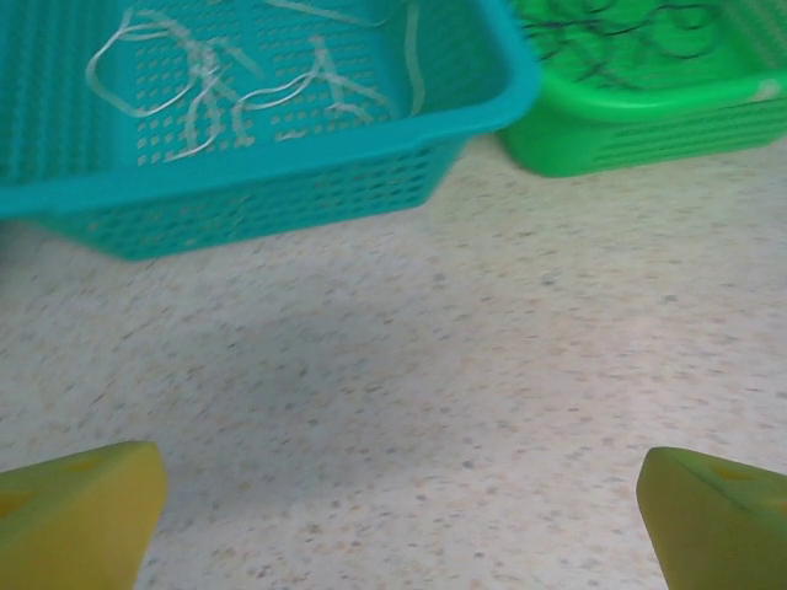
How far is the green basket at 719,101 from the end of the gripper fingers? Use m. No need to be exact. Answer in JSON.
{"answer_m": 0.23}
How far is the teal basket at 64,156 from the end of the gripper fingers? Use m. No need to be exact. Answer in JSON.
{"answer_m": 0.28}
